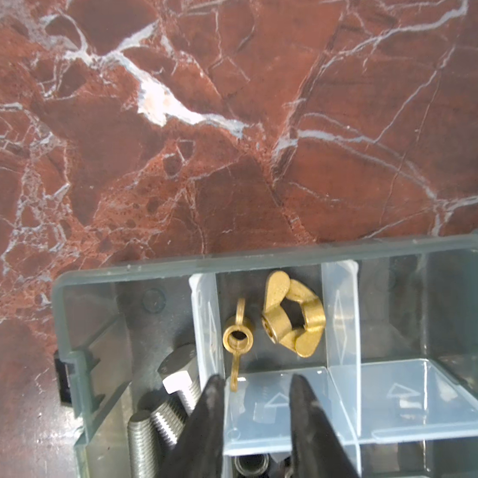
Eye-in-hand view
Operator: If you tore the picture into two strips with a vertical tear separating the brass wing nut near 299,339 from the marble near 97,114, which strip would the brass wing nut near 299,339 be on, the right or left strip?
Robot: Right.
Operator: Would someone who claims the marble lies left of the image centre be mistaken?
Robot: No.
